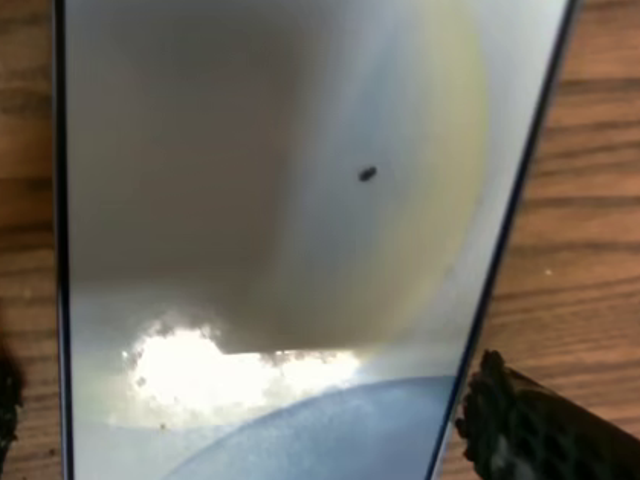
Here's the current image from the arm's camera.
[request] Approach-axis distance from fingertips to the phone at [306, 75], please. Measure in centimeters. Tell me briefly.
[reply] Looking down the gripper's axis, the fingertips are behind the phone at [306, 75] by 0.9 centimeters.
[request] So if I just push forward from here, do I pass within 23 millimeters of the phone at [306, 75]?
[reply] No.
